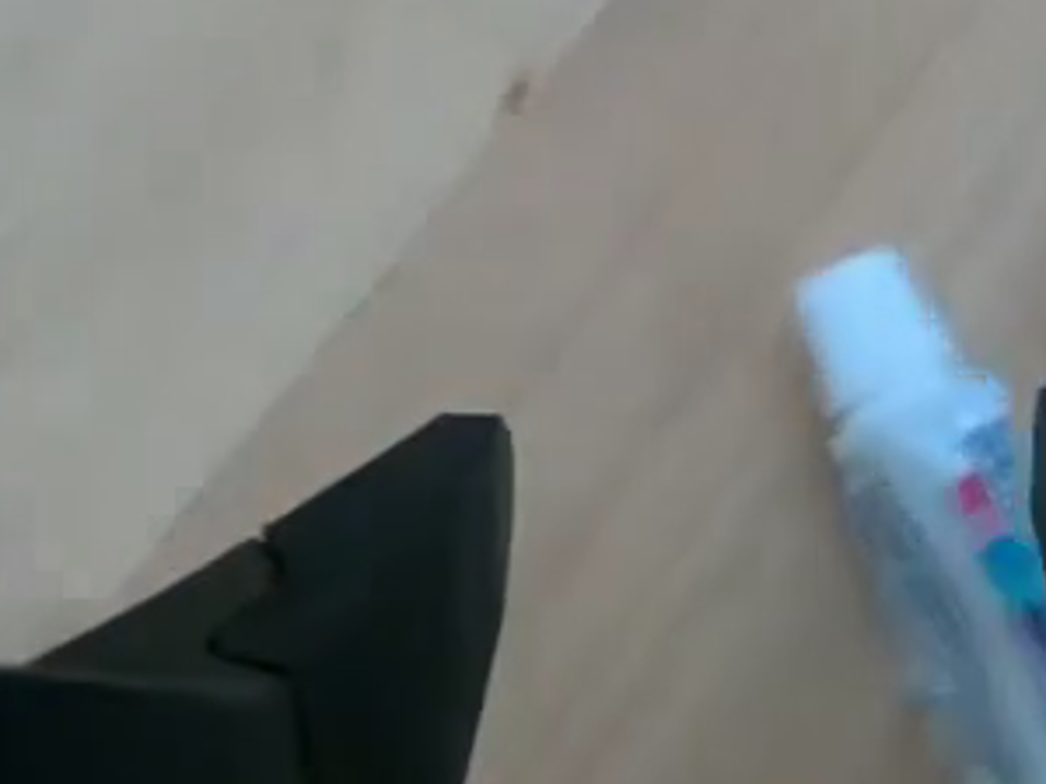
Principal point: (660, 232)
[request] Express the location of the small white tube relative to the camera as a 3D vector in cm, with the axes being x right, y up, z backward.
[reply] [3.3, -3.0, -13.7]
